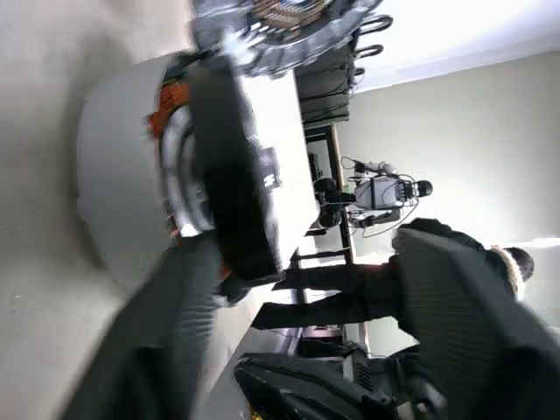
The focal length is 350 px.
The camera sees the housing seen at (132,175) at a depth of 98 millimetres.
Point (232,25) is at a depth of 126 millimetres.
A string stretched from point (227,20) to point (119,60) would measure 45 millimetres.
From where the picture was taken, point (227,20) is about 122 millimetres away.
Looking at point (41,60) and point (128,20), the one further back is point (128,20).
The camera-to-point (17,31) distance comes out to 92 millimetres.
